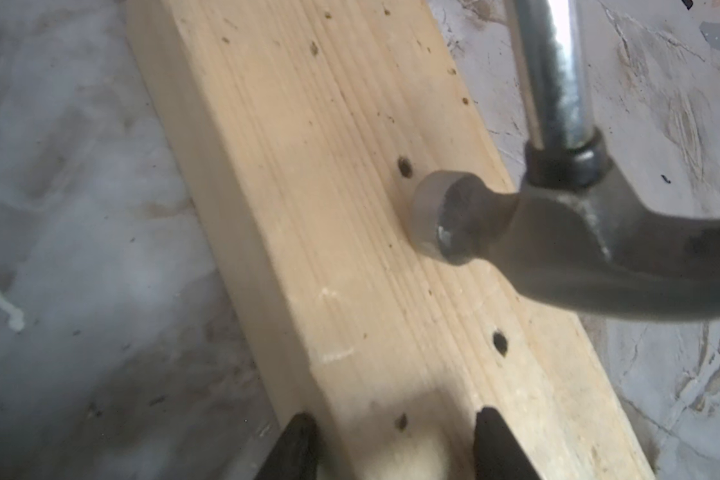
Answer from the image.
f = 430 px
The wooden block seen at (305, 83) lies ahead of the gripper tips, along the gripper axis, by 4.6 cm.
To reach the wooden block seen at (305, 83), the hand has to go left.
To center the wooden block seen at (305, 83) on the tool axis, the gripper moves 2.2 cm left and 6.1 cm up.
